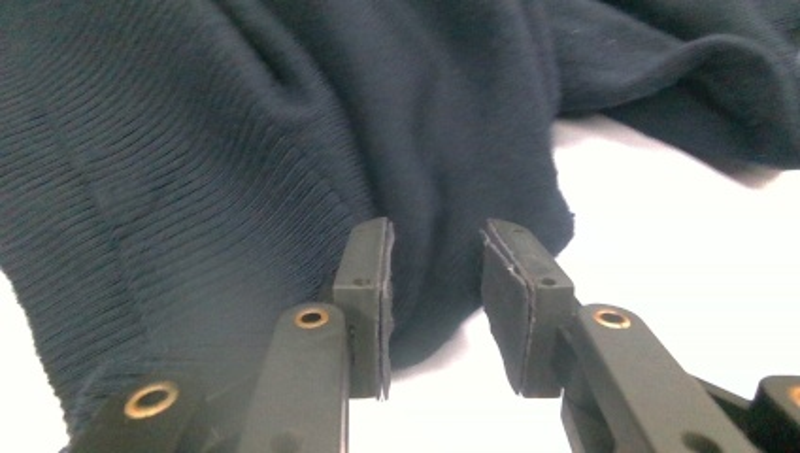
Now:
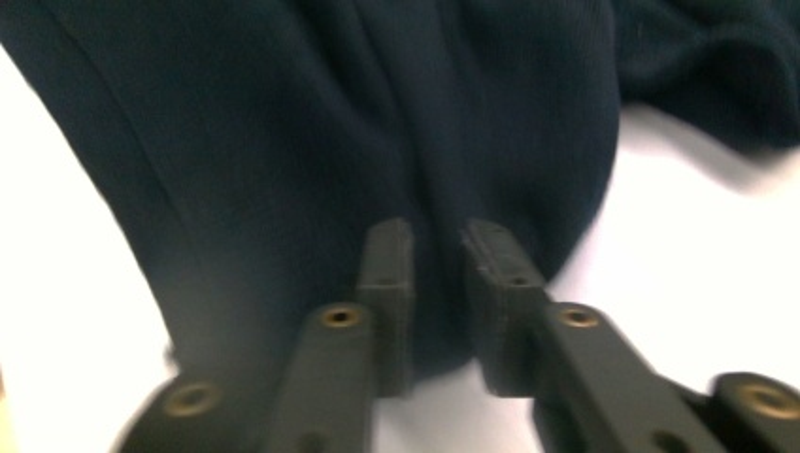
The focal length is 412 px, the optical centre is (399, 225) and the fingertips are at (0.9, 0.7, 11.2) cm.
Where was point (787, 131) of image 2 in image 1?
[789, 150]
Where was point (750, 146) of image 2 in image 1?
[737, 165]
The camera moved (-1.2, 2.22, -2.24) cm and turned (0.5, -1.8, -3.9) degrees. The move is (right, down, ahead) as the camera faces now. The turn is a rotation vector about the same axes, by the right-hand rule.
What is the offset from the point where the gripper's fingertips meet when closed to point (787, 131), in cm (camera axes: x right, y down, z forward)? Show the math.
In image 1: (789, 150)
Lens distortion: small
With the camera's turn undone = (789, 150) rotated by (-0.5, 1.8, 3.9) degrees = (818, 179)
Parallax in y = 179 - 131 = 48 px
Pixels from centre = 179 - 225 = -46 px
Depth = (focal length * move down - pixels from centre * move ahead) / parallax = (412 * 2.22 - (-46) * (-2.24)) / 48 = (914.64 - 103.04) / 48 = 811.6 / 48 = 16.9 cm
Right of the camera: about 16.1 cm
Down from the camera: about -3.9 cm
From the fingertips = (right, down, depth) - fingertips = (16.1, -3.9, 16.9) - (0.9, 0.7, 11.2) = (15.2, -4.6, 5.7) cm
Between the fingers? no
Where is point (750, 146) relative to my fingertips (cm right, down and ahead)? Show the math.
In image 1: (737, 165)
Lens distortion: small
With the camera's turn undone = (737, 165) rotated by (-0.5, 1.8, 3.9) degrees = (762, 191)
Parallax in y = 191 - 146 = 45 px
Pixels from centre = 191 - 225 = -34 px
Depth = (focal length * move down - pixels from centre * move ahead) / parallax = (412 * 2.22 - (-34) * (-2.24)) / 45 = (914.64 - 76.16) / 45 = 838.48 / 45 = 18.6 cm
Right of the camera: about 16.0 cm
Down from the camera: about -3.6 cm
From the fingertips = (right, down, depth) - fingertips = (16.0, -3.6, 18.6) - (0.9, 0.7, 11.2) = (15.1, -4.3, 7.4) cm
Between the fingers? no
